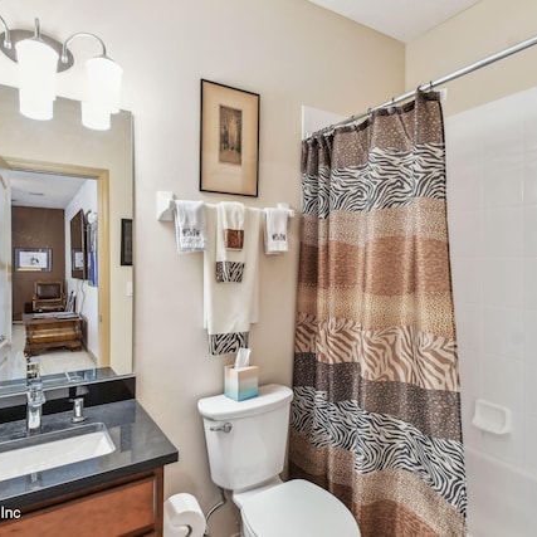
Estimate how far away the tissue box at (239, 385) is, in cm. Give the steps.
Edges: (241, 367), (241, 401)
Physical size ≈ 14.6 cm
Size in pixels = 401 - 367 = 34 px
Focal length ≈ 390 px
Distance = focal length * physical size / size in pixels = 390 * 14.6 / 34 = 167.5 cm
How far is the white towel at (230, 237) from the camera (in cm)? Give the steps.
Edges: (231, 202), (229, 283)
Physical size ≈ 35.1 cm
Size in pixels = sqrt((231 - 229)^2 + (283 - 202)^2) = 81 px
Distance = focal length * physical size / size in pixels = 390 * 35.1 / 81 = 169.0 cm
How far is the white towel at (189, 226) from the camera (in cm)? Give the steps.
Edges: (189, 200), (189, 252)
Physical size ≈ 21.4 cm
Size in pixels = 252 - 200 = 52 px
Distance = focal length * physical size / size in pixels = 390 * 21.4 / 52 = 160.5 cm
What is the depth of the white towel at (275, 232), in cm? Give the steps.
Edges: (279, 204), (280, 253)
Physical size ≈ 22.8 cm
Size in pixels = sqrt((280 - 279)^2 + (253 - 204)^2) = 49 px
Distance = focal length * physical size / size in pixels = 390 * 22.8 / 49 = 181.5 cm
